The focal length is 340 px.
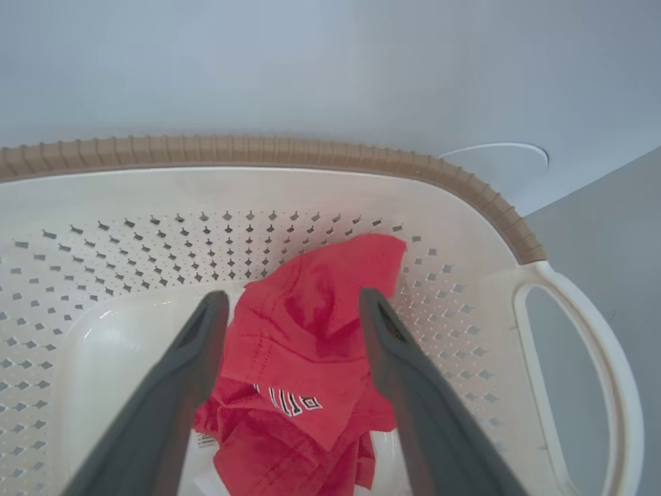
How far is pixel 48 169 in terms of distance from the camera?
130 millimetres

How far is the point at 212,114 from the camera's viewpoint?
12.9 cm

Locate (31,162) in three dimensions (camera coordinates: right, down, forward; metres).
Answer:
(-0.124, -0.035, 0.125)

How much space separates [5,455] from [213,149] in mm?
231

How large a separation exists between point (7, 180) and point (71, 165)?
0.03 m

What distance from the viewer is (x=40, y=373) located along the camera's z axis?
20.6 centimetres

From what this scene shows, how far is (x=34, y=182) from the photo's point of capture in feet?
0.42

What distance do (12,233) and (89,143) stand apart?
0.07 metres

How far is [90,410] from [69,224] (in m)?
0.14

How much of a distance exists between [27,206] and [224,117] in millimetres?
102

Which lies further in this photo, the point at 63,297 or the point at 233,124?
the point at 63,297

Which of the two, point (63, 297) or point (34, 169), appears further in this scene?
point (63, 297)

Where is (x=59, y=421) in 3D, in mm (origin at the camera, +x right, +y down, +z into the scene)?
(-181, 117, 207)

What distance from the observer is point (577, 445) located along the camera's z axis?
0.31 meters

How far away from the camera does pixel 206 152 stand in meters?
0.14

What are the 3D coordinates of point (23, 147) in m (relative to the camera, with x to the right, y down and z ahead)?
(-0.127, -0.042, 0.125)

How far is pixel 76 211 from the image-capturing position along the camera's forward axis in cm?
15.1

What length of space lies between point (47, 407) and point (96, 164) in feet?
0.60

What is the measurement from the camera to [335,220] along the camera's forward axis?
0.591ft

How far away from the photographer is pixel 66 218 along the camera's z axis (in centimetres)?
15.3
